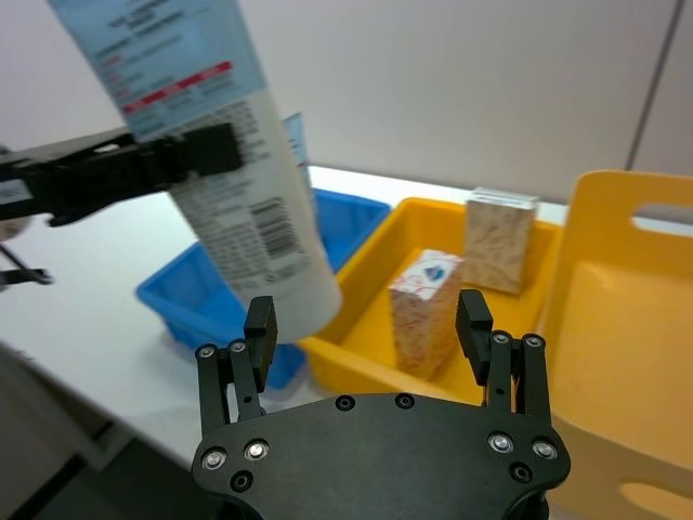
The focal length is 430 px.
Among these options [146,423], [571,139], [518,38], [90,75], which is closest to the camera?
[146,423]

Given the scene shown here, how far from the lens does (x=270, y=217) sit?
0.222 m

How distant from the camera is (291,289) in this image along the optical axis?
24.9 centimetres

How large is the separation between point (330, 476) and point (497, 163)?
0.581 metres

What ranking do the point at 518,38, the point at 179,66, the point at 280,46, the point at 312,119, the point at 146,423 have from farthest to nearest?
the point at 312,119 > the point at 280,46 > the point at 518,38 > the point at 146,423 > the point at 179,66

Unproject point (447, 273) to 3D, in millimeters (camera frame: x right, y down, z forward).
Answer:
(81, 11, 343)

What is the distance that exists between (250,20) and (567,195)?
21.33 inches

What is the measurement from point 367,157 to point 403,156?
6.5 centimetres

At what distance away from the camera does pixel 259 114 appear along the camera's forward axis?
197 millimetres

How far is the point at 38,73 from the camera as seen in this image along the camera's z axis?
2.611 feet

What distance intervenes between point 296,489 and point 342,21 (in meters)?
0.623

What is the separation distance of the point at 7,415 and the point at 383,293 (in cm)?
88.8

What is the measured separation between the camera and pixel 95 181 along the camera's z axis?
0.190m

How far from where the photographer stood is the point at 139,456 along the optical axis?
1.050m

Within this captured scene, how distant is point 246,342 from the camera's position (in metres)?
0.155

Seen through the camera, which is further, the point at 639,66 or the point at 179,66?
the point at 639,66

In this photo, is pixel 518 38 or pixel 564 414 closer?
pixel 564 414

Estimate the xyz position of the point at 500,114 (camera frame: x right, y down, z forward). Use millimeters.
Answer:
(204, -194, 562)

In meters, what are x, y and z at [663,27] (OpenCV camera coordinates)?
(0.324, -0.239, 0.433)

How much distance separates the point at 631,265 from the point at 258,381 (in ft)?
1.491

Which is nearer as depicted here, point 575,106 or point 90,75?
point 575,106

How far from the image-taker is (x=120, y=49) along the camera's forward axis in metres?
0.171

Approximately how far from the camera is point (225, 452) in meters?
0.111
